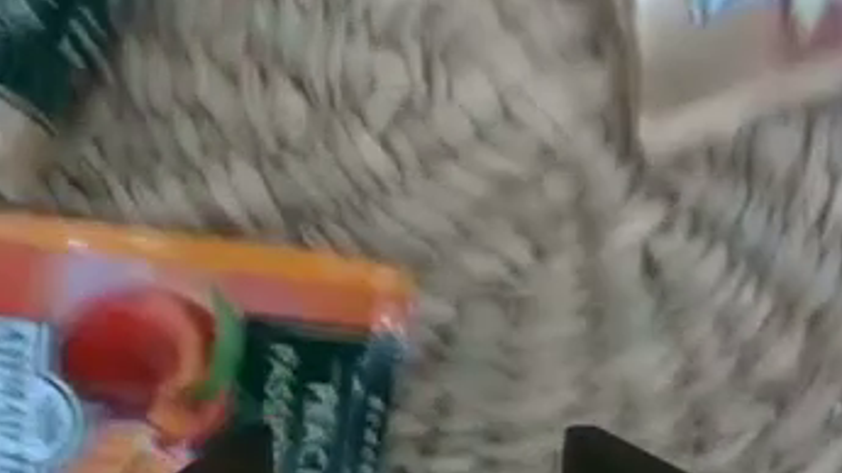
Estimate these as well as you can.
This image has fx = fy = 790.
sideways move to the orange tea sachet near (159, 423)	left: 0.040 m
forward gripper travel left to the orange tea sachet near (159, 423)	0.017 m
